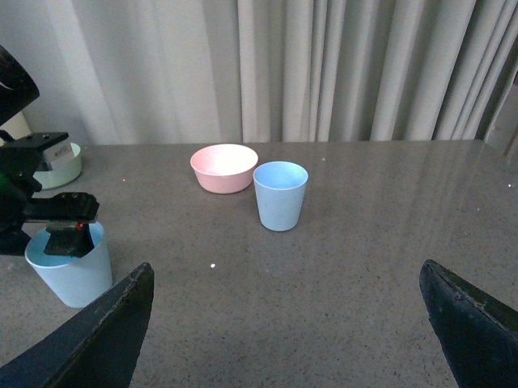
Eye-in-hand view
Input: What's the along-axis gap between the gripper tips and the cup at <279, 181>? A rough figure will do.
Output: 37 centimetres.
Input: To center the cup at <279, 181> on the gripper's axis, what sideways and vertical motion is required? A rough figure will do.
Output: Right 2 centimetres; down 16 centimetres.
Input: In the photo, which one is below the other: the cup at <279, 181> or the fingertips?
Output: The fingertips.
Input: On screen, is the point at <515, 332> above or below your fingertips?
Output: Below.
